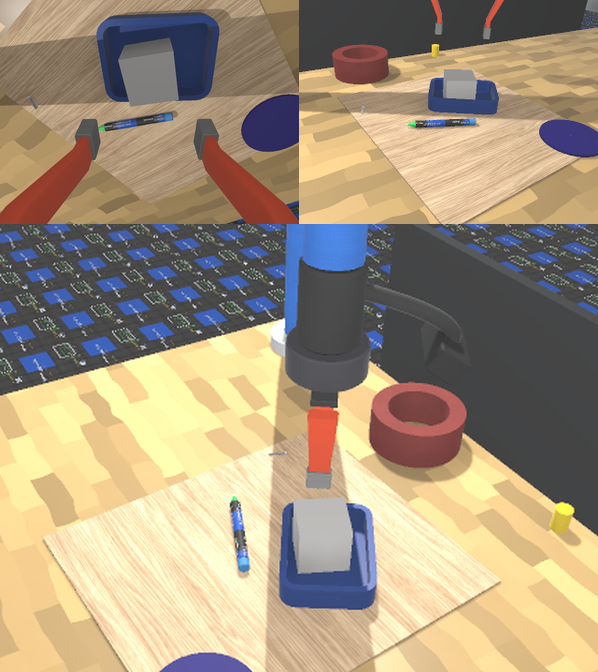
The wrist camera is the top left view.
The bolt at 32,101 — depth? 28.3 cm
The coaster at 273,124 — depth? 29.6 cm
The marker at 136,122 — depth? 28.9 cm
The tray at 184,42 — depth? 23.6 cm
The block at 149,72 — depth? 20.1 cm
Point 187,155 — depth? 33.7 cm
